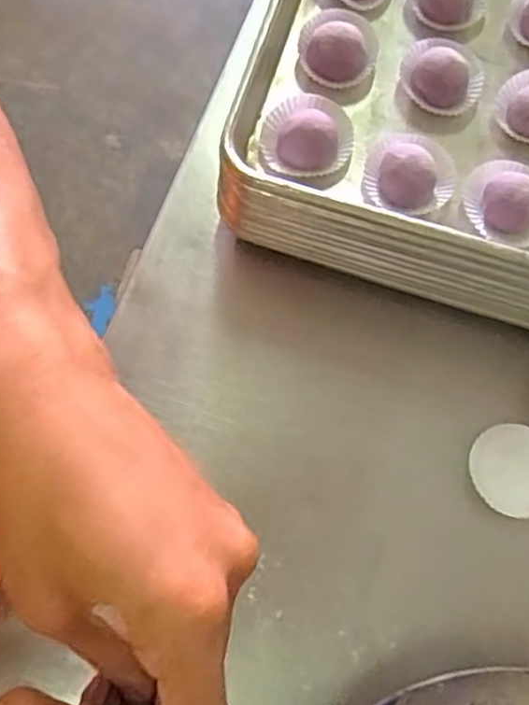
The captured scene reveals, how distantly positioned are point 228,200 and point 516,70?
225mm

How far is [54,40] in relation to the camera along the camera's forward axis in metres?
1.612

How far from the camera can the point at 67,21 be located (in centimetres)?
161.1

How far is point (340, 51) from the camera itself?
0.475m

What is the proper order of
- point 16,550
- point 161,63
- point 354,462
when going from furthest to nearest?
point 161,63
point 354,462
point 16,550

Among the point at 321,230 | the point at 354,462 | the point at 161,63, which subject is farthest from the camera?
the point at 161,63

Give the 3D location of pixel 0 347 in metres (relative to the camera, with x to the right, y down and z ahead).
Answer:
(-0.083, -0.002, 0.229)

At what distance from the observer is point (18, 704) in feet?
0.719

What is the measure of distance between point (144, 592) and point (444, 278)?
0.356 metres

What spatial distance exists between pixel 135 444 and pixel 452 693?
12.52 inches

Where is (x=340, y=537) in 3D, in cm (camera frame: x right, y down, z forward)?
(5.4, 12.9, 51.8)

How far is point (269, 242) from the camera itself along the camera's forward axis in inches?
21.05

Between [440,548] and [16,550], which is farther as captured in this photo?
[440,548]

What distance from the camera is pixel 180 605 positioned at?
198 millimetres

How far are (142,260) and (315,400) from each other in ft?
0.565

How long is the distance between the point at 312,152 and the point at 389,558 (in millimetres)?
283

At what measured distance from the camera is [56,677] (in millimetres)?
497

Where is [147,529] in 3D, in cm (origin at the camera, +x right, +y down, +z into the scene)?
(-3.3, 4.9, 20.6)

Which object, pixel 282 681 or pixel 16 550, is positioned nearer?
pixel 16 550

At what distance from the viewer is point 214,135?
586 millimetres

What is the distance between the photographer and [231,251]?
0.563 meters

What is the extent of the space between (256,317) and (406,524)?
7.27 inches

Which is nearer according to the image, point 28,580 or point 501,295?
point 28,580
